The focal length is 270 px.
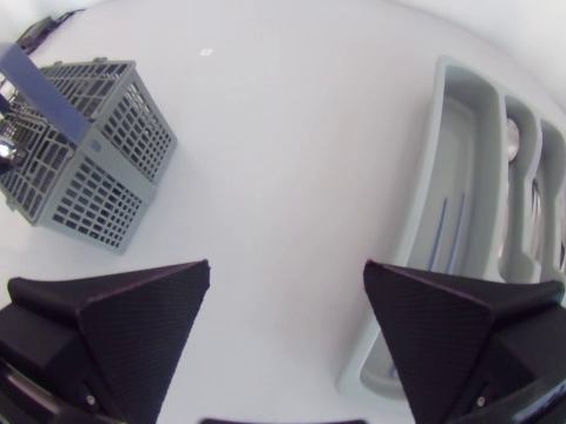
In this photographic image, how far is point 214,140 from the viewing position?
0.900 feet

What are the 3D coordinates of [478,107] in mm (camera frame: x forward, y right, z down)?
(250, 243, -127)

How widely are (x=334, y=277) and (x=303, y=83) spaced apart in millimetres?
224

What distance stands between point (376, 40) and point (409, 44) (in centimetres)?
5.6

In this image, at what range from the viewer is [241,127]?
278mm

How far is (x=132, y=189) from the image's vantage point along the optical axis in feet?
0.71

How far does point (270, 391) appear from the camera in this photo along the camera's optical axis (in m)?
0.19

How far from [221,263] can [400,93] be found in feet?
0.92

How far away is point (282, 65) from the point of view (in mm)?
308

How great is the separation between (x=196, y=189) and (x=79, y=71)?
17.7 cm

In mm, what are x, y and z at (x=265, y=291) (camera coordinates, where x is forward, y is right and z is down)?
(221, -15, 68)

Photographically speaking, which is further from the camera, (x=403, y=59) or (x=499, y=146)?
(x=403, y=59)

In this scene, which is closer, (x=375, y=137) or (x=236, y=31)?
(x=375, y=137)

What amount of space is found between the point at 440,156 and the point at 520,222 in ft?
0.40

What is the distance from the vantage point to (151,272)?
0.236 ft

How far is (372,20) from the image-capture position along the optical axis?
0.34m

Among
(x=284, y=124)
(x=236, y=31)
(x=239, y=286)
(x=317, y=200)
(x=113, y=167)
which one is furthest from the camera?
(x=236, y=31)

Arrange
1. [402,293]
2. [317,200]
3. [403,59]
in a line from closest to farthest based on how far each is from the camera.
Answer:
[402,293] < [317,200] < [403,59]

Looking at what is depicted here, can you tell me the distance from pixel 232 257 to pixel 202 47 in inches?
12.31

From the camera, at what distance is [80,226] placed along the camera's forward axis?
0.17m

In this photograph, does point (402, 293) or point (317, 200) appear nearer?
point (402, 293)

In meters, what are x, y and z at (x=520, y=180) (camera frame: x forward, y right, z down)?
(0.218, 0.274, -0.032)

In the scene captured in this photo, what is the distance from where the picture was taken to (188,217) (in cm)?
24.8
